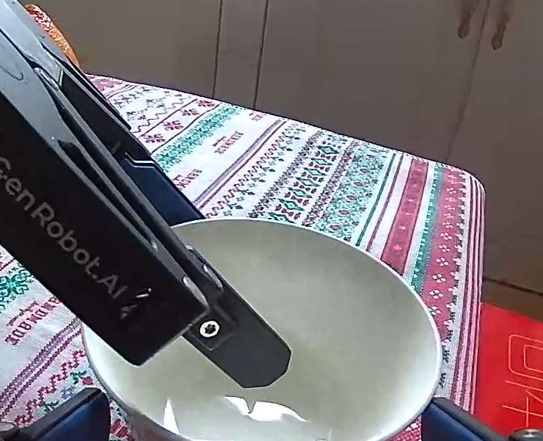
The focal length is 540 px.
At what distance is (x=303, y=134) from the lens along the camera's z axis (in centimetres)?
42.0

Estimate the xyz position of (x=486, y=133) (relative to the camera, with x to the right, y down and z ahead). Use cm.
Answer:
(38.8, -16.3, 93.5)

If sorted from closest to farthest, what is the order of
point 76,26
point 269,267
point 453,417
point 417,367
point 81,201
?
point 81,201 < point 453,417 < point 417,367 < point 269,267 < point 76,26

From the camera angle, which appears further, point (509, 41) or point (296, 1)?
point (296, 1)

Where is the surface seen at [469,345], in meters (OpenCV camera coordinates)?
(0.094, 0.058, 0.243)

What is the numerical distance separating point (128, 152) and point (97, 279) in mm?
105

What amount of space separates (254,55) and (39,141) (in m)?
0.96

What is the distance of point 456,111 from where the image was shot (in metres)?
0.94

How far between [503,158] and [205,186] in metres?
0.77

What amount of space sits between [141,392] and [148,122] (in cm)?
29.2

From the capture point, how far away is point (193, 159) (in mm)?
367

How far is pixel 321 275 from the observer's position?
7.52 inches

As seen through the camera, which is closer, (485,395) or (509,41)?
(485,395)

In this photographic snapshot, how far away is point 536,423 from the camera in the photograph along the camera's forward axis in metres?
0.22

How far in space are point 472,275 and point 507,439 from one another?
8.26 inches

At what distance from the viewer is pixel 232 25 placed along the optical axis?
0.97 metres

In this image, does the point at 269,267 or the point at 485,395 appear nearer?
the point at 269,267

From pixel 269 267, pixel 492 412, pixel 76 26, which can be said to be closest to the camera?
pixel 269 267

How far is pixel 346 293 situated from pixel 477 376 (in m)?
0.10

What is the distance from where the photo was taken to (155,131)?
0.40m

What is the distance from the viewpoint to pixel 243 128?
42.0cm

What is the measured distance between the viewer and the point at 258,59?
99.3cm

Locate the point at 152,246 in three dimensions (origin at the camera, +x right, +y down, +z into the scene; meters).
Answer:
(-0.022, 0.005, 0.098)
